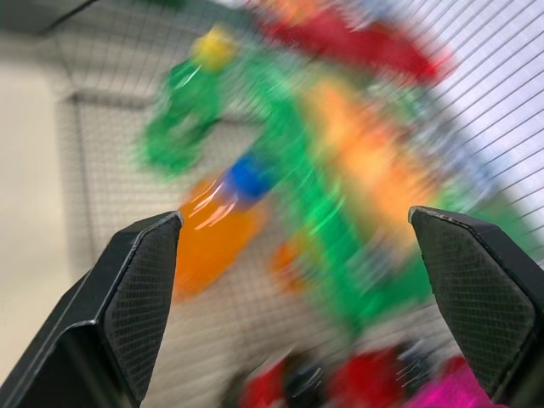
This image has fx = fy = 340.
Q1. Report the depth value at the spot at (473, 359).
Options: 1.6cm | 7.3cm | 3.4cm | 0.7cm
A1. 7.3cm

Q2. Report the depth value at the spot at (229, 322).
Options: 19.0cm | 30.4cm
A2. 30.4cm

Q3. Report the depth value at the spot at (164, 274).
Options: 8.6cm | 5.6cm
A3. 8.6cm

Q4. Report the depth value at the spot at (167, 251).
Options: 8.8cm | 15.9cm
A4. 8.8cm

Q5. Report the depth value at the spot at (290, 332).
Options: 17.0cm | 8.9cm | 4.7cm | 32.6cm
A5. 32.6cm

